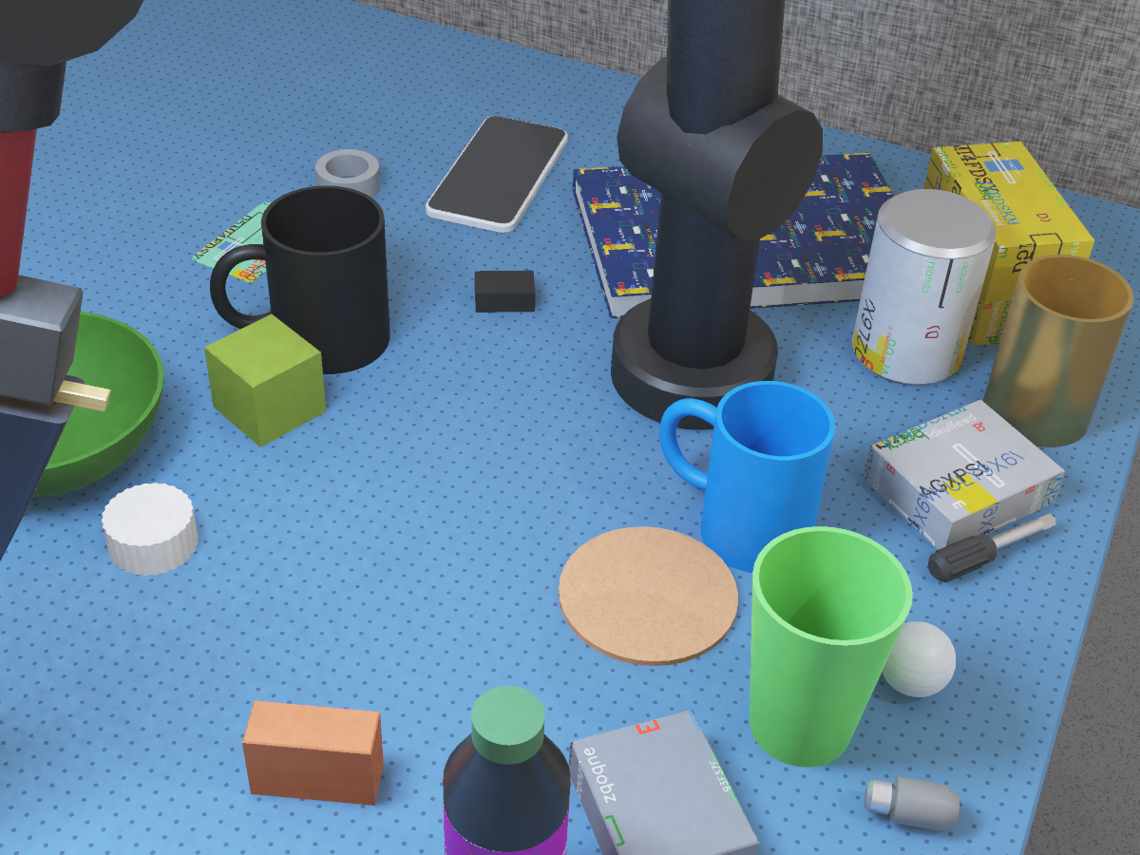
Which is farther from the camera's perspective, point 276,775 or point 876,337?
point 876,337

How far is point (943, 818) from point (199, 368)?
0.543 metres

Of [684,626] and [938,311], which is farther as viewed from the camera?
[938,311]

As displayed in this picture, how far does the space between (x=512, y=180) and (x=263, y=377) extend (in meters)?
0.322

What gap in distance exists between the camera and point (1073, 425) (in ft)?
3.187

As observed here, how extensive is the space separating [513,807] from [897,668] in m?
0.259

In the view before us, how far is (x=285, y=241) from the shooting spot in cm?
100.7

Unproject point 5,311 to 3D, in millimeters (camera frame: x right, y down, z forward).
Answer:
(-213, -44, 583)

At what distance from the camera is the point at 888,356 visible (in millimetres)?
1007

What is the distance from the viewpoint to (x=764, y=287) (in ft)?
3.501

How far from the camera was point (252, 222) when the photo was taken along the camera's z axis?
1.128m

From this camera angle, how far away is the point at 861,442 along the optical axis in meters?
0.978

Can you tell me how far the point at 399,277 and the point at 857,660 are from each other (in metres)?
0.493

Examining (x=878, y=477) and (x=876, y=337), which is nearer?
(x=878, y=477)

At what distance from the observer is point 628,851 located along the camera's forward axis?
72.0cm

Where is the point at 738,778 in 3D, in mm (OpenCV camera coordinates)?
(85, 178, 785)

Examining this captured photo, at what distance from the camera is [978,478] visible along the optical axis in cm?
91.6

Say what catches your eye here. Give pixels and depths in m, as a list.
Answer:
- mug (749, 478): 0.844 m
